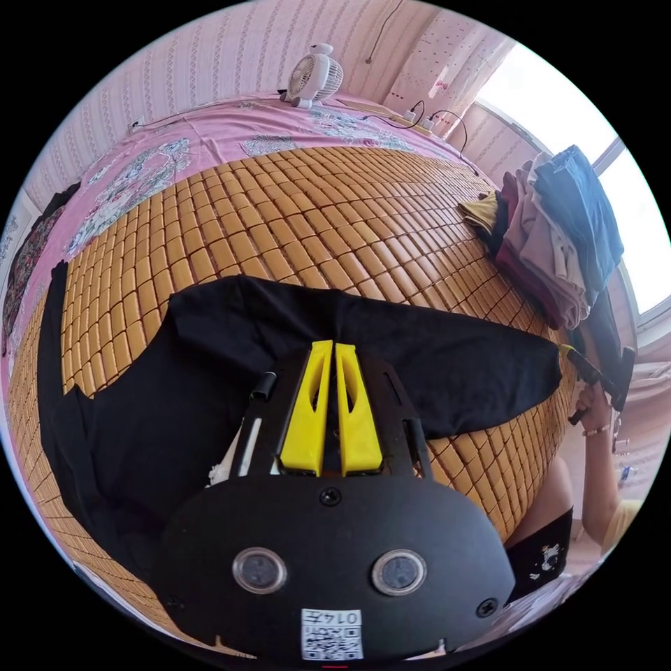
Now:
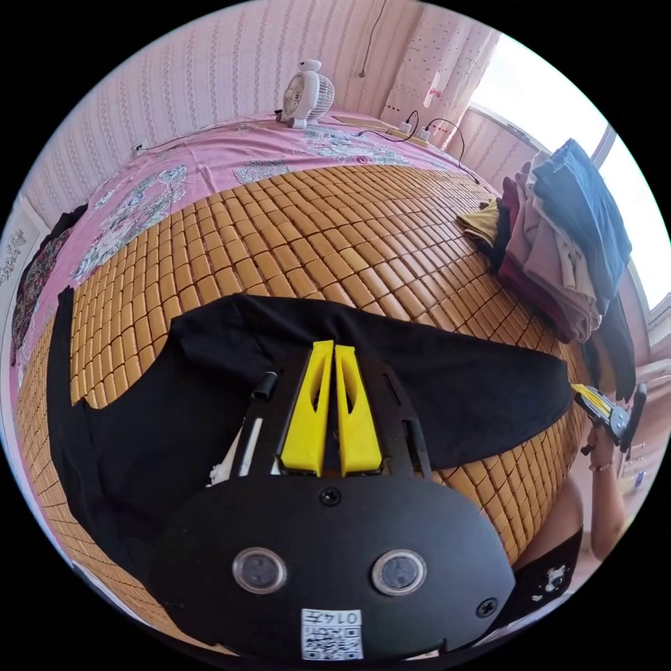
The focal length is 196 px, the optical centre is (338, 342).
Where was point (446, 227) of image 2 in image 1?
[448, 212]
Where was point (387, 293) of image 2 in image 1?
[396, 265]
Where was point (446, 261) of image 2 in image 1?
[448, 242]
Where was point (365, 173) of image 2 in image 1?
[372, 155]
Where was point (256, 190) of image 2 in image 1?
[265, 162]
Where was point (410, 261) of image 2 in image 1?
[416, 239]
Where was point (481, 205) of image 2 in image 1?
[481, 196]
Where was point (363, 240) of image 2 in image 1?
[373, 215]
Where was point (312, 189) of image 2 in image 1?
[322, 165]
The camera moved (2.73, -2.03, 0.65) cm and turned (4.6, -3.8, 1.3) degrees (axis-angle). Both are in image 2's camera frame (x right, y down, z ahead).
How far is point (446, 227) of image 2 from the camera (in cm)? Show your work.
In image 1: (448, 212)
Lens distortion: too large to triangulate
Depth ≈ 28.6 cm
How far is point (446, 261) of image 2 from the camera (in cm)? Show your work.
In image 1: (448, 242)
Lens distortion: too large to triangulate
Depth ≈ 25.0 cm
